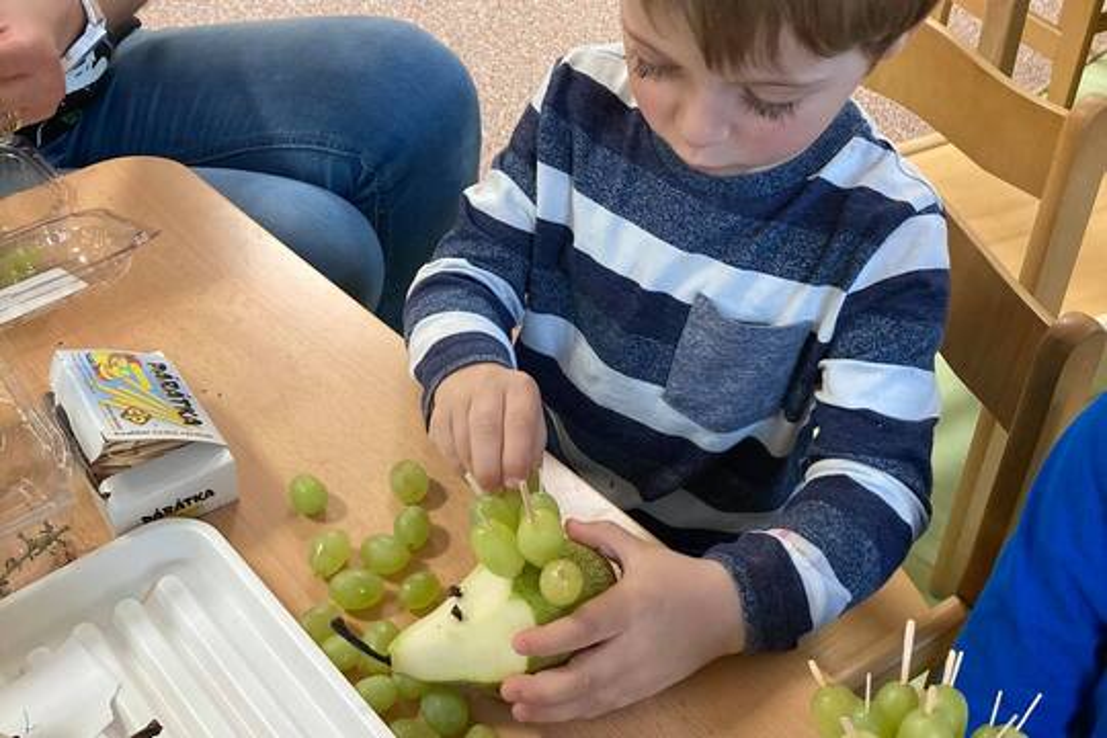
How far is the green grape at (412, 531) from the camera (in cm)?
74.6
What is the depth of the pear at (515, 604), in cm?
64.3
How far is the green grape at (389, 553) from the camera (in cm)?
73.3
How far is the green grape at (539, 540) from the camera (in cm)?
62.7
